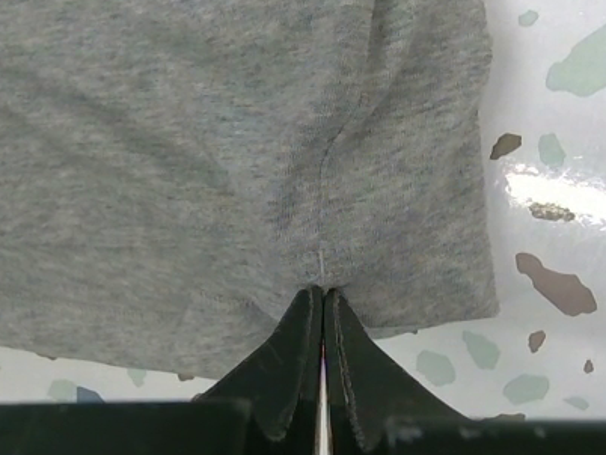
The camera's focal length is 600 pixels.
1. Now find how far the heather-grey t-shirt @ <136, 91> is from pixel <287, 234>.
I get 6.6 cm.
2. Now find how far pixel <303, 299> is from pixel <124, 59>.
I get 10.1 cm.
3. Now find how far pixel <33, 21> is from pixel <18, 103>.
I get 2.7 cm.
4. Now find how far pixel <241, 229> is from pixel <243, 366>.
I get 10.1 cm.
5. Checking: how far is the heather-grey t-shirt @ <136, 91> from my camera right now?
About 18.7 cm.
